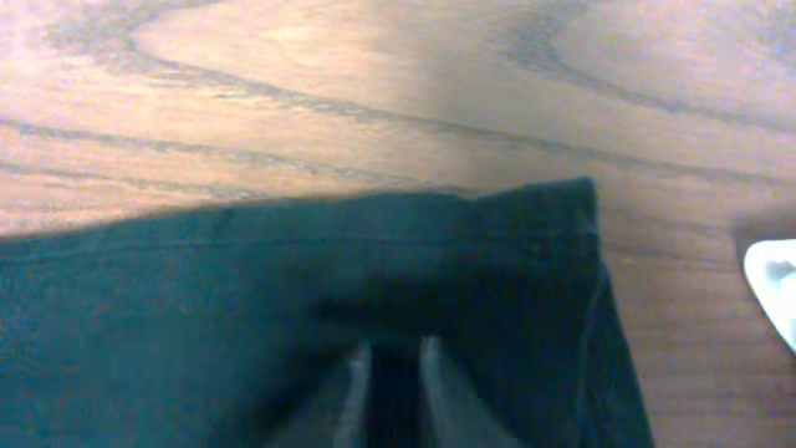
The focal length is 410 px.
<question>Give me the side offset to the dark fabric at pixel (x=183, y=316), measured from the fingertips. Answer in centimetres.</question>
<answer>Left 5.1cm</answer>
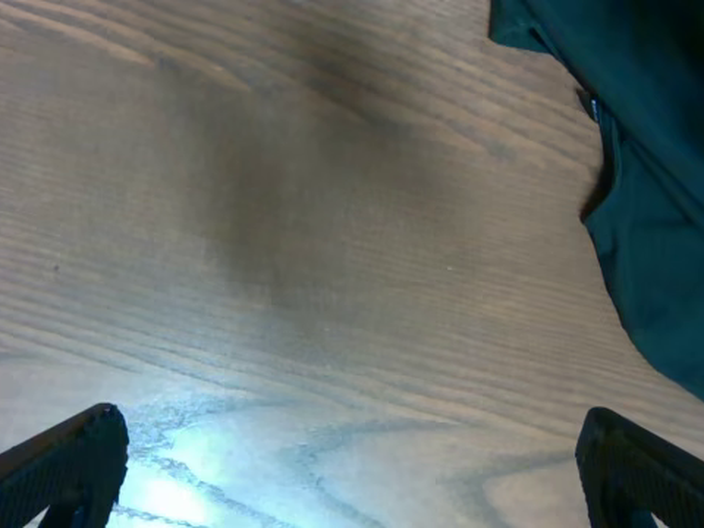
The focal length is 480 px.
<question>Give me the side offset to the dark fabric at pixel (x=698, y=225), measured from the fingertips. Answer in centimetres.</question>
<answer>Right 26.4cm</answer>
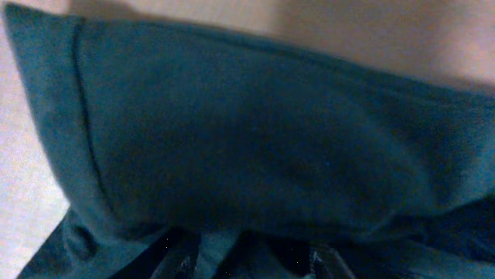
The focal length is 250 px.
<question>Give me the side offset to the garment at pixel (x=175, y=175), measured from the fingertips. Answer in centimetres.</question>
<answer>Left 2.6cm</answer>
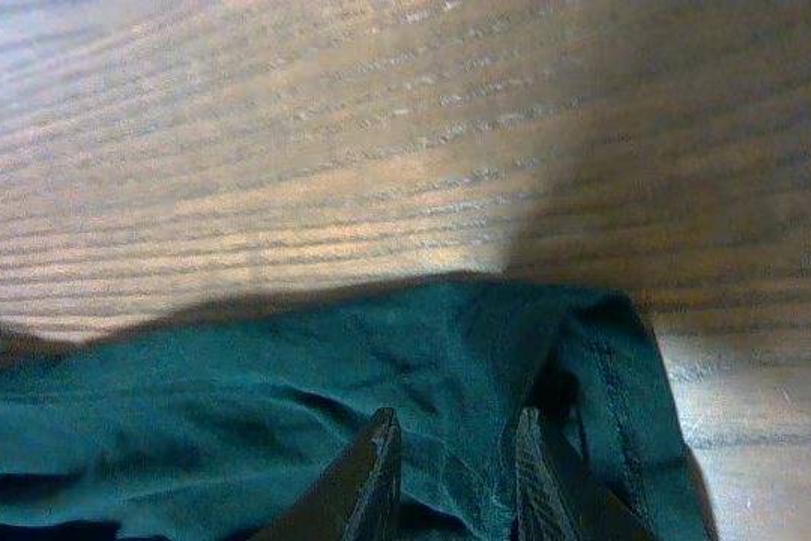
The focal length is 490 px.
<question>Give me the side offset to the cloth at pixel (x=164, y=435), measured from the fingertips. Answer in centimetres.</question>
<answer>Left 10.8cm</answer>
